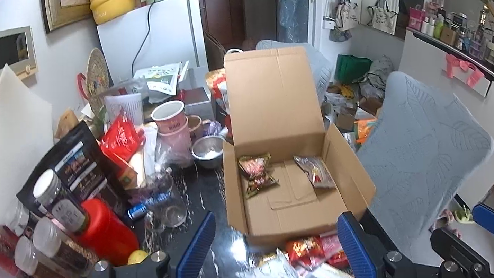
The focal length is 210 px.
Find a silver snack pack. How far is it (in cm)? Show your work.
Location: (315, 171)
Endpoints: (305, 157), (329, 189)
Apparent size = √((329 - 305)² + (189 - 157)²) = 40 px
Physical size ≈ 9.8 cm
Depth = focal length × physical size / apparent size = 210 × 9.8 / 40 = 51.5 cm
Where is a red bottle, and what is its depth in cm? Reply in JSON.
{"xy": [109, 235], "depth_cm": 29.2}
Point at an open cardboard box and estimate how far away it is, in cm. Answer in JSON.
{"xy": [348, 175], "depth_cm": 43.6}
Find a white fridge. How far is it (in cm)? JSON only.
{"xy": [154, 37], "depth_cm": 74.1}
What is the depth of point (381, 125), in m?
0.692
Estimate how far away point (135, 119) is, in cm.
50.1
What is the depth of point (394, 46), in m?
1.602
